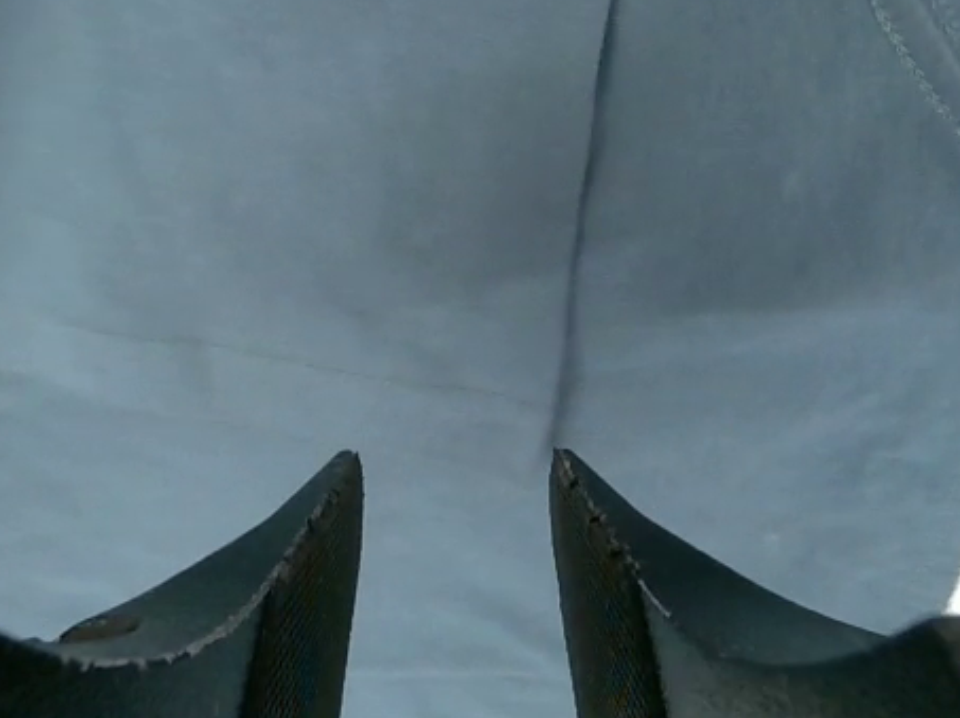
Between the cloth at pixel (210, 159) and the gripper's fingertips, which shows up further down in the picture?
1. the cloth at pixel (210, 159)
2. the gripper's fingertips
2.
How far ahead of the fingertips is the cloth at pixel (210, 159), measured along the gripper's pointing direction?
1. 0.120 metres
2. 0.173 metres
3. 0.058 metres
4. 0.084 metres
3.
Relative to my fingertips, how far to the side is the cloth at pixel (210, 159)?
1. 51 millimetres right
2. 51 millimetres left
2.
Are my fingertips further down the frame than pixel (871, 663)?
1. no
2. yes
1.
